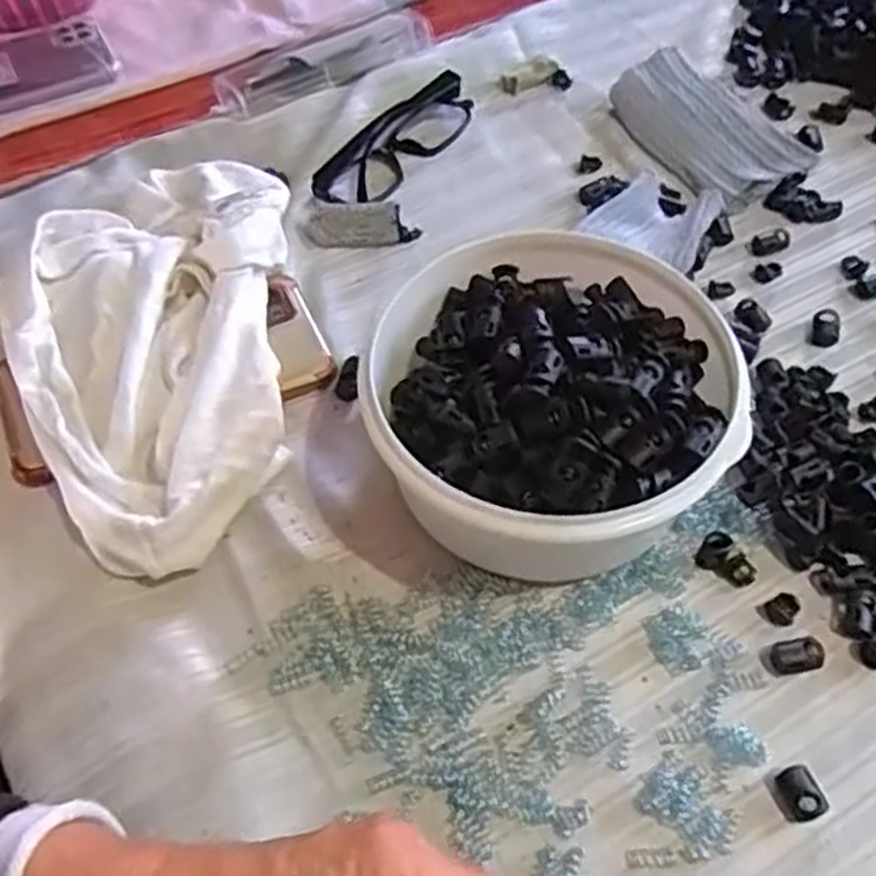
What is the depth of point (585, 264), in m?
0.352
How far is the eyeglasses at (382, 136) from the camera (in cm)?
55.5
